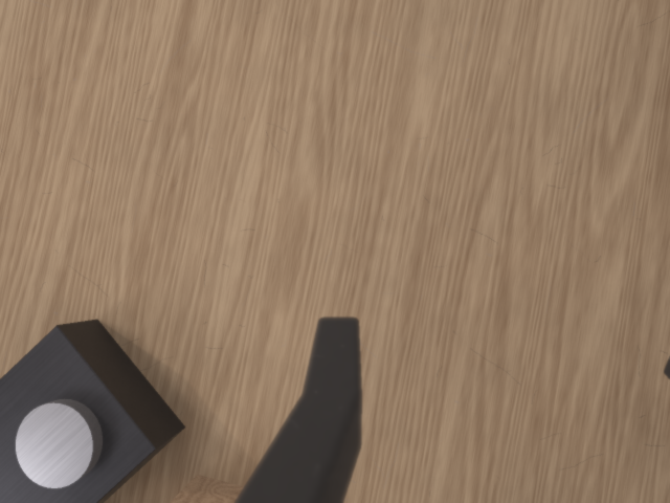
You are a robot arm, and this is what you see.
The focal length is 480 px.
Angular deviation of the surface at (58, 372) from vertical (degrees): 90
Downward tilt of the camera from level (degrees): 83
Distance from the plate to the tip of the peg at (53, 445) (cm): 0.8
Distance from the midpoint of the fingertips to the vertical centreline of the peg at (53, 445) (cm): 19.9
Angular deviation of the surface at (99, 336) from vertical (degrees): 0
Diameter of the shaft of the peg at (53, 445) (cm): 4.0
